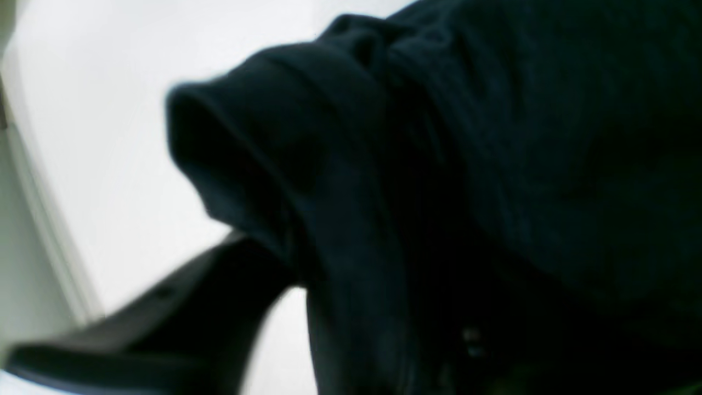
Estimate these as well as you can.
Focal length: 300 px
Prompt: What is the distance between the camera and pixel (20, 320) (inches)?
Response: 14.8

